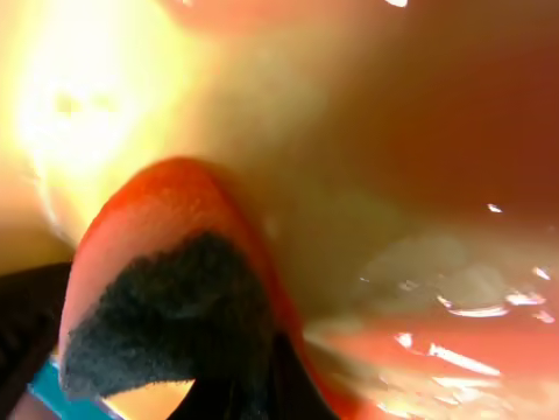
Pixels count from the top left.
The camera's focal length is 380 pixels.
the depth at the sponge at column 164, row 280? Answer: 7.2 centimeters
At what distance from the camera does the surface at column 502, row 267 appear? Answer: 7.1 centimeters
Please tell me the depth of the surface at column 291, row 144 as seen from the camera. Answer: 6.9 centimeters
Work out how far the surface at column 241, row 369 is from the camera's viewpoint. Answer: 7.0 centimeters
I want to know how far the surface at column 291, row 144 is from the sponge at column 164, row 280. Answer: 3.5 centimeters
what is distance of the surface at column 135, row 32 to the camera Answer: 6.4 centimeters
